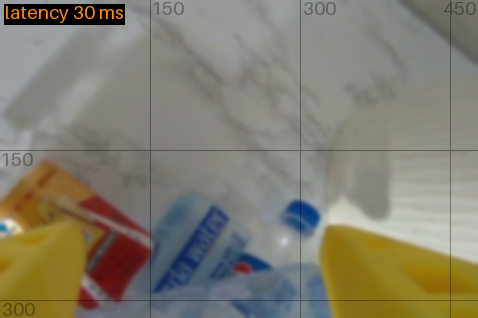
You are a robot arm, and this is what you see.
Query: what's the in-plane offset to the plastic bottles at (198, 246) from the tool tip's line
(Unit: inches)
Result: 0.1 to the left / 4.2 down
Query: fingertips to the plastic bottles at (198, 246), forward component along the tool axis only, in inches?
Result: 3.8
